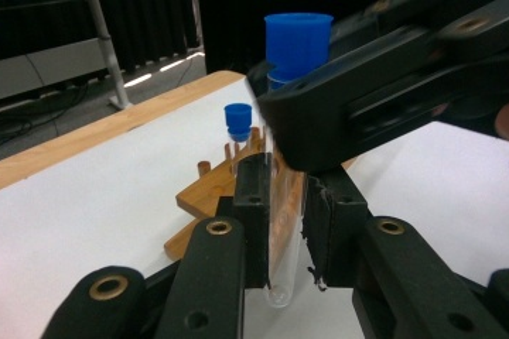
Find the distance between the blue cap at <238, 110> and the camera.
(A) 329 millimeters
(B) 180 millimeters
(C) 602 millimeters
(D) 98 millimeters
B

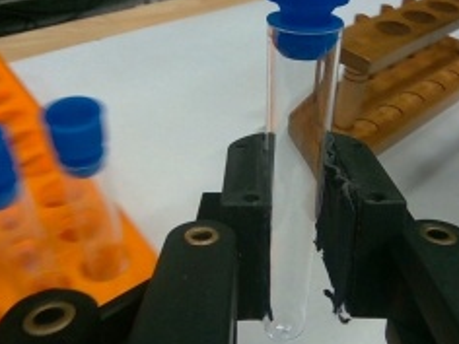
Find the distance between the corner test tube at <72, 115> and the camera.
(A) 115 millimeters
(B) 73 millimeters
A

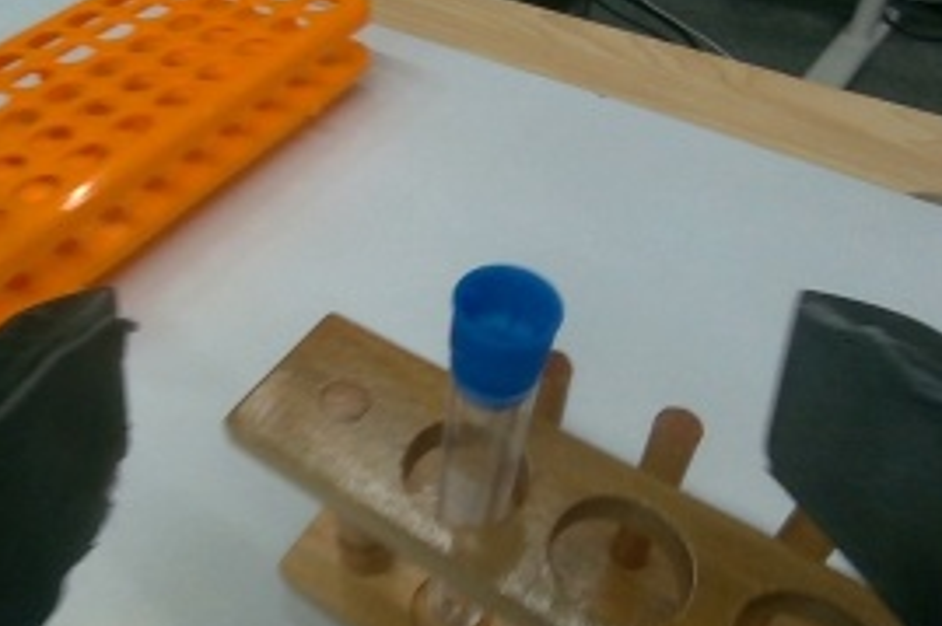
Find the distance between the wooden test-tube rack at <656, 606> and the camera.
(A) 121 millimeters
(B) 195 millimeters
A

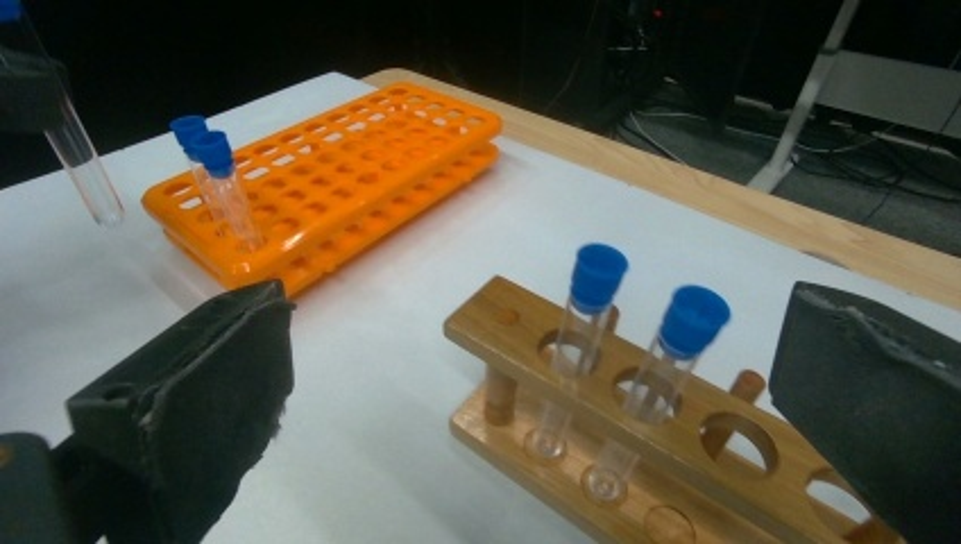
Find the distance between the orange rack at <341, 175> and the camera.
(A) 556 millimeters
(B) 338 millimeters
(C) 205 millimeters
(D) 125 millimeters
B

